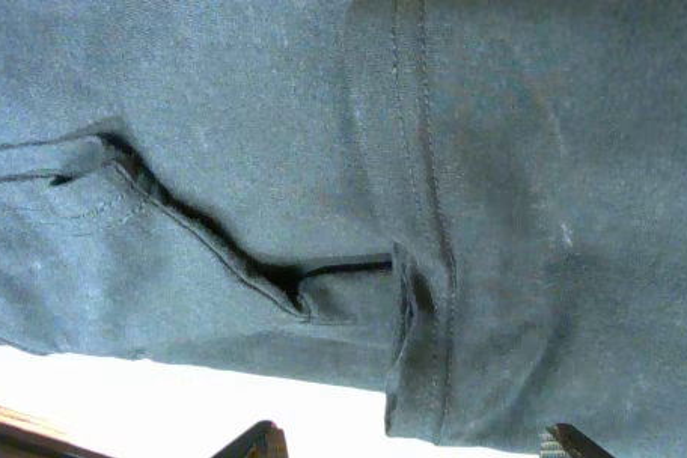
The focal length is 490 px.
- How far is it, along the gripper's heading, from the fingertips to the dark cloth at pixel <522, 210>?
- approximately 6.4 centimetres
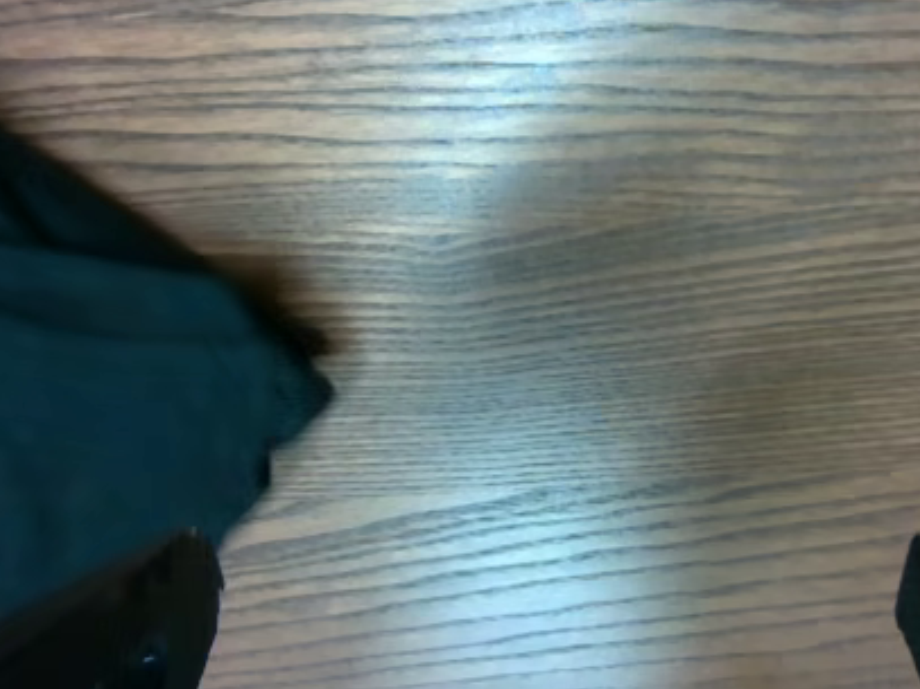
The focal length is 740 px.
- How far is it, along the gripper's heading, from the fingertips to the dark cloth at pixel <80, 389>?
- approximately 13.8 centimetres
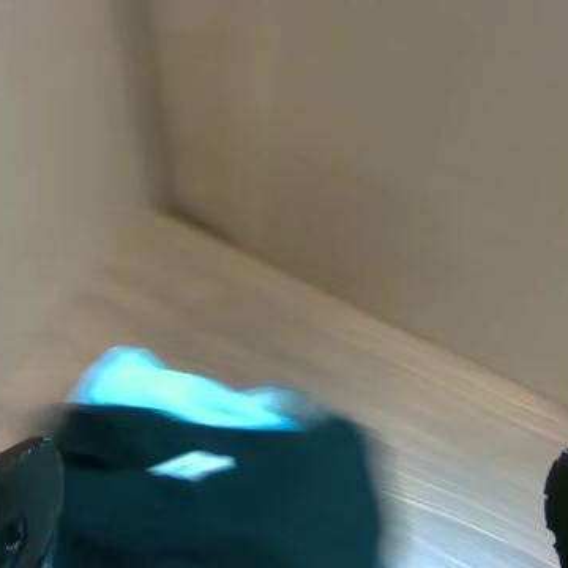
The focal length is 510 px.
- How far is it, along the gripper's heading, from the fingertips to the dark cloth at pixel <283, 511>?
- approximately 23.8 centimetres
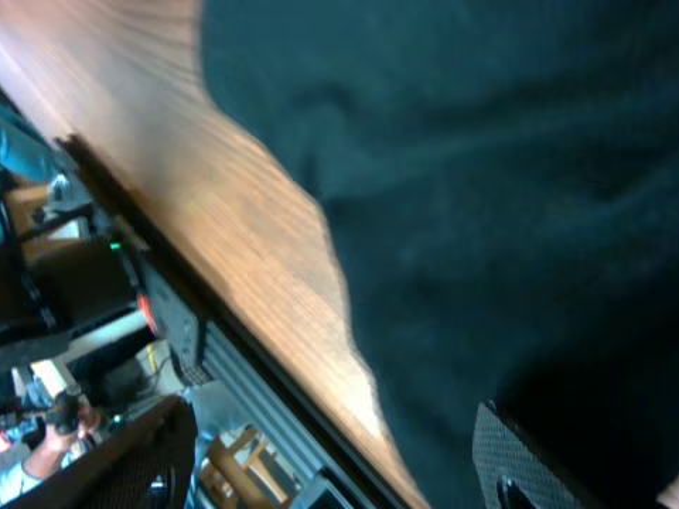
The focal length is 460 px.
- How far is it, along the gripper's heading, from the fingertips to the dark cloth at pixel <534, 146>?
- approximately 7.0 centimetres
